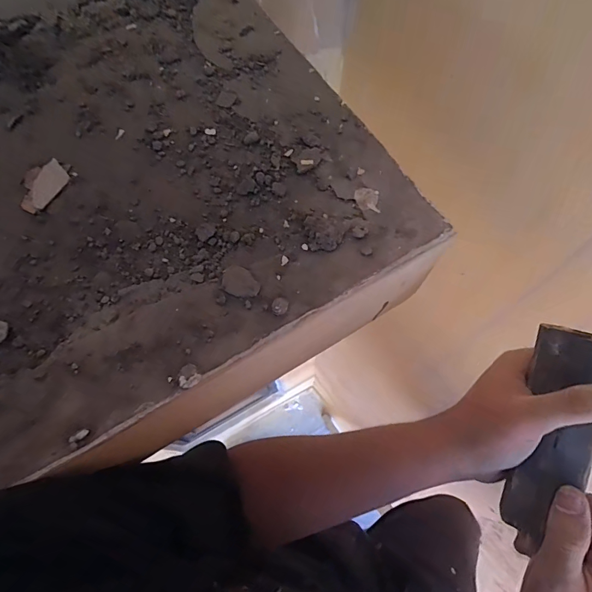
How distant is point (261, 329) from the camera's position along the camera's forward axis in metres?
0.223

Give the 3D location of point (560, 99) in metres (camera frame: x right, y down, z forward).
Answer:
(0.196, -0.146, 0.291)

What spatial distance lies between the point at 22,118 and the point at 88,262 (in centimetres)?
13.9

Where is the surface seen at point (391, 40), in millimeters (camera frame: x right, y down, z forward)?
(99, -263, 403)

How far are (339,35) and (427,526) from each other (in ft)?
2.590

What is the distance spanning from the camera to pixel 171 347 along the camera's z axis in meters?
0.219

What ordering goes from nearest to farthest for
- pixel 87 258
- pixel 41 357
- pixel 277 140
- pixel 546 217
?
pixel 41 357 < pixel 87 258 < pixel 277 140 < pixel 546 217

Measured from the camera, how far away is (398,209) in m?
0.253

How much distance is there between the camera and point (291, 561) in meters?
0.363

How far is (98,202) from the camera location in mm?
258

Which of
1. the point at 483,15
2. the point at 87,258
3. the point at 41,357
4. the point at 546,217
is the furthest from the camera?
the point at 546,217

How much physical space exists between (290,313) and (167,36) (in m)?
0.264

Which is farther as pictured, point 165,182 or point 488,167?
point 488,167

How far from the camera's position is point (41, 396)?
20.8 centimetres

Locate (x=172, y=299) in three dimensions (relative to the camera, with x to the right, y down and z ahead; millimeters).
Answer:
(-73, 2, 231)

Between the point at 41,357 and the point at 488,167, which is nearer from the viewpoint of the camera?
the point at 41,357

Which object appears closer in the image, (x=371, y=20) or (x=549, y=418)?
(x=549, y=418)

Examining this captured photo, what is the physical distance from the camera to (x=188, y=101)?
29.3 cm

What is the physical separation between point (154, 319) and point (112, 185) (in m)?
0.108

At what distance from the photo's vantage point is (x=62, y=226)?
24.7cm

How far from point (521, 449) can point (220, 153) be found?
0.914ft

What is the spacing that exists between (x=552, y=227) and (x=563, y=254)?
0.026m

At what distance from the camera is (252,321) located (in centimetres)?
22.5
